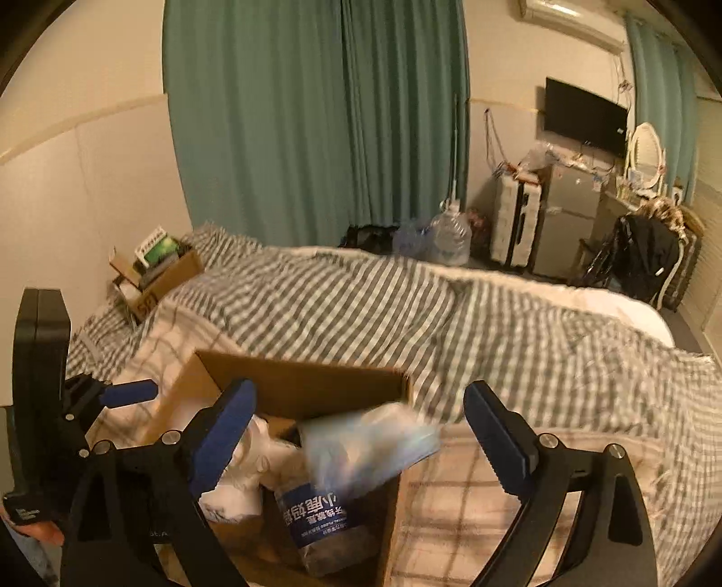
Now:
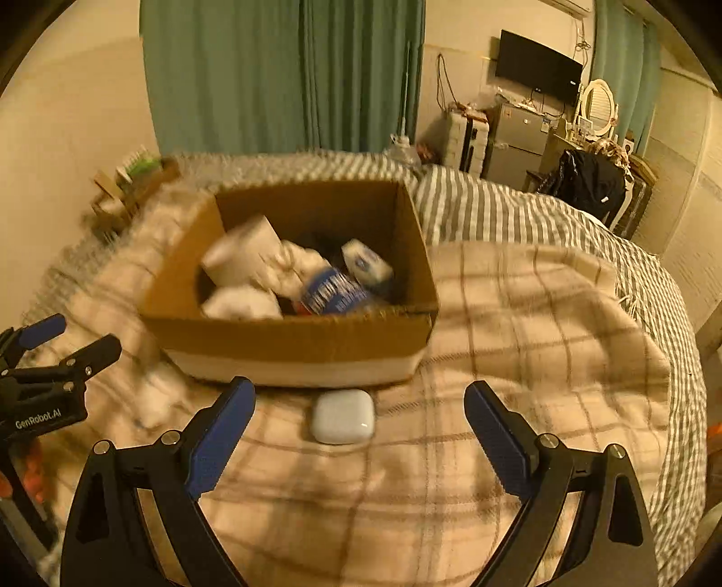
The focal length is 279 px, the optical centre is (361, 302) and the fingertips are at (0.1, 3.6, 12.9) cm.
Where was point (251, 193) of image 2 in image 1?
[234, 359]
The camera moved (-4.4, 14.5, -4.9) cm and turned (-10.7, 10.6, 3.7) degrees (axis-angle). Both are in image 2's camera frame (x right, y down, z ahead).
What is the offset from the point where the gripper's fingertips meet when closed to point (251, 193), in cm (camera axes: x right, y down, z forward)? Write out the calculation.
Same point in image 1: (234, 359)
Lens distortion: too large to triangulate
Depth ≈ 27.8 cm
Right of the camera ≈ -12.3 cm
Down from the camera ≈ -12.2 cm
From the fingertips = (right, down, depth) - fingertips = (-12.3, -12.2, 27.8) - (0.1, 3.6, 12.9) = (-12.4, -15.8, 14.9) cm
If I closed now, would that point be between the fingertips? no
